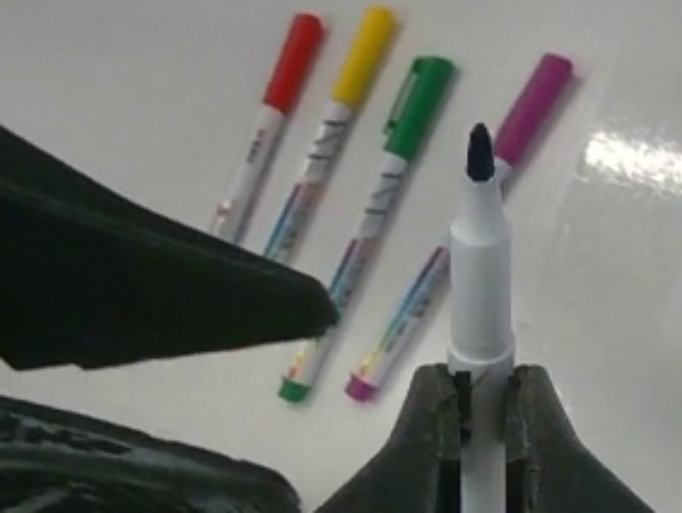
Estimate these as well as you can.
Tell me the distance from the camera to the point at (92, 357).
20.7 cm

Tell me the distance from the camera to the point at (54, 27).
51.2 cm

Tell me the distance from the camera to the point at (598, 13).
33.3 cm

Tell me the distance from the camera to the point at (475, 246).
12.3 cm

